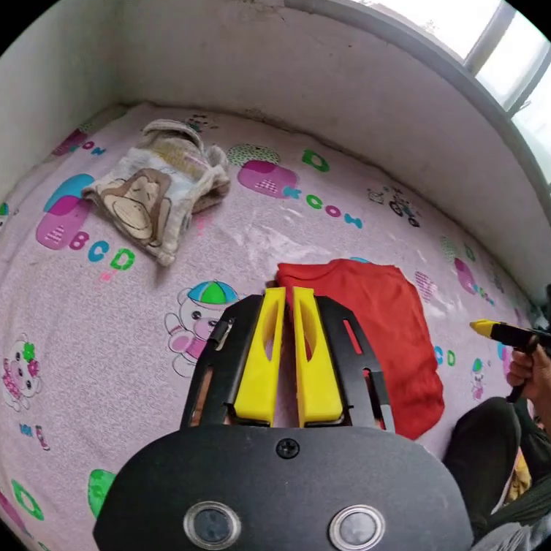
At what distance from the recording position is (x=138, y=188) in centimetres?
33.2

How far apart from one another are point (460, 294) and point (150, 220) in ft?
2.66

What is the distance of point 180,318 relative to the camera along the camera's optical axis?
10.60 inches

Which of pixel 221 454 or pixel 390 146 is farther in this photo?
pixel 390 146

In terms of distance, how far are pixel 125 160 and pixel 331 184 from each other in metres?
0.51

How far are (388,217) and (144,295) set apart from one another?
23.35 inches

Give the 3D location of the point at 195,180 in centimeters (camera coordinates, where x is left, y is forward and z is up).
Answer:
(14.1, 33.0, 17.0)

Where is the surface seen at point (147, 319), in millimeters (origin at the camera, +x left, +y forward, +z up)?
(182, 255, -59)

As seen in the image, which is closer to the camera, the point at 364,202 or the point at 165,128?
the point at 165,128

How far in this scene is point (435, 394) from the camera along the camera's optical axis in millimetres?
243

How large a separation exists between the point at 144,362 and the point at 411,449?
29.5cm

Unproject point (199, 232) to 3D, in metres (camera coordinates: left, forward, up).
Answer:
(0.133, 0.342, 0.077)

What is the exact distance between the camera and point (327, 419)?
57mm

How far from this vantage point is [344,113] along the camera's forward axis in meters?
0.50

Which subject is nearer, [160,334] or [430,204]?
[160,334]

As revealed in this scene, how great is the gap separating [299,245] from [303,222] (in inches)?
2.41

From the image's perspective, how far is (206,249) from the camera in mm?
330

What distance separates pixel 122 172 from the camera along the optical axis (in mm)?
350

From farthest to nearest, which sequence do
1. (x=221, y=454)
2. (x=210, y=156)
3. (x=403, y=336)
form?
(x=210, y=156) > (x=403, y=336) > (x=221, y=454)

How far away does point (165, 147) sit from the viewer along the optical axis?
364 mm

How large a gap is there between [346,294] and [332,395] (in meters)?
0.24

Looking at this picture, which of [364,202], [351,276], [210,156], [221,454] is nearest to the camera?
[221,454]

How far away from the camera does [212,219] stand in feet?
1.18
